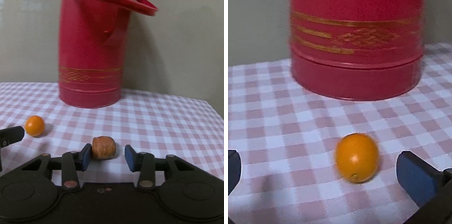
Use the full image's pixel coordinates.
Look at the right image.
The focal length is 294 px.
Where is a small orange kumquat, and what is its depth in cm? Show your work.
Position in the image: (356, 156)
Opposite edges: (334, 160), (380, 156)
Span in pixels = √((380 - 334)² + (160 - 156)²) = 46 px
Physical span ≈ 3.0 cm
Distance from the camera = focal length × physical span / span in pixels = 294 × 3.0 / 46 = 19.2 cm
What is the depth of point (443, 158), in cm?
20.3
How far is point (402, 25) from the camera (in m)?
0.259
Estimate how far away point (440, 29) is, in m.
0.441
